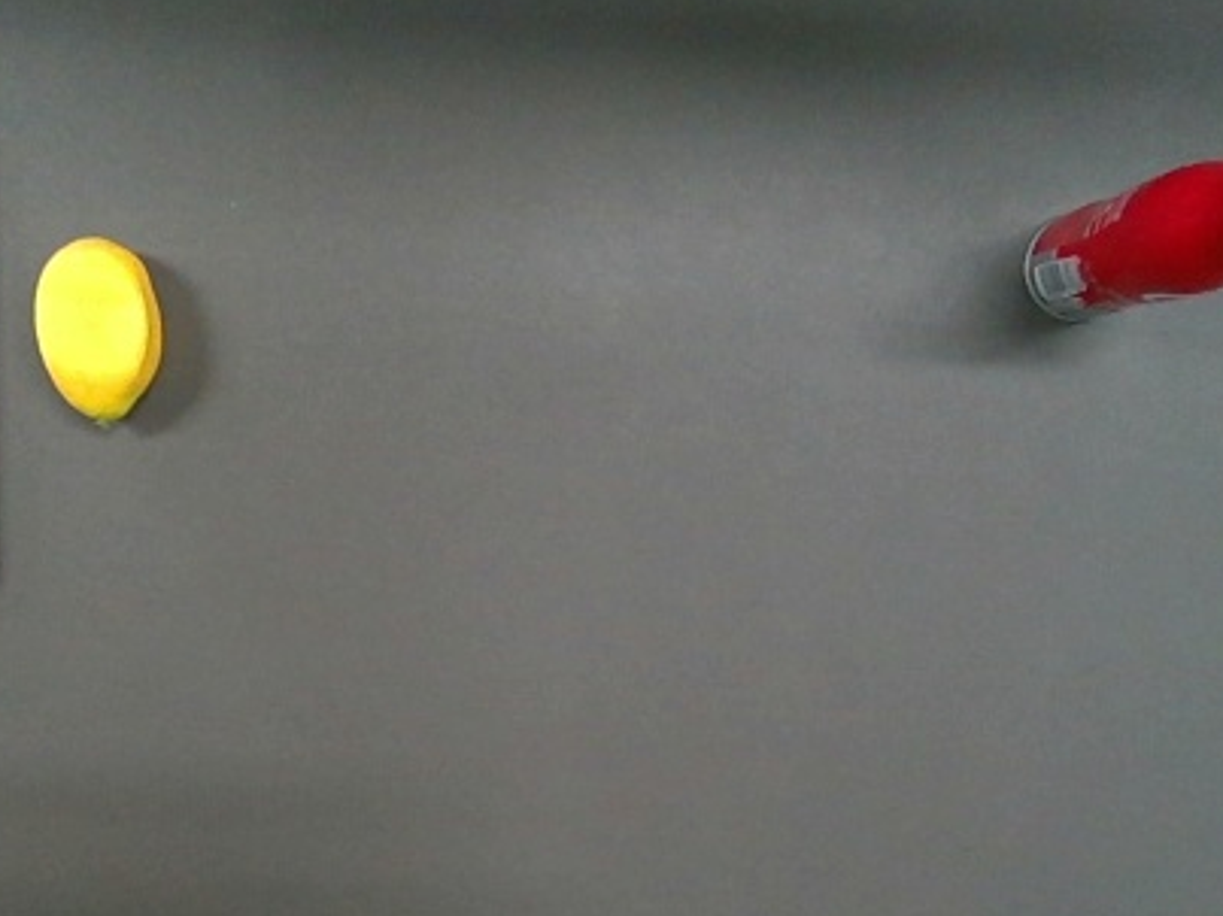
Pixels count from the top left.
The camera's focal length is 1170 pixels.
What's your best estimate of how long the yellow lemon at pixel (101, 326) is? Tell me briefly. I'd put the yellow lemon at pixel (101, 326) at 8.2 cm.
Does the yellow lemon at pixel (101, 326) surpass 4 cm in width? Yes.
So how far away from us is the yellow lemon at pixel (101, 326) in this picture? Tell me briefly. Somewhere near 54.8 cm.
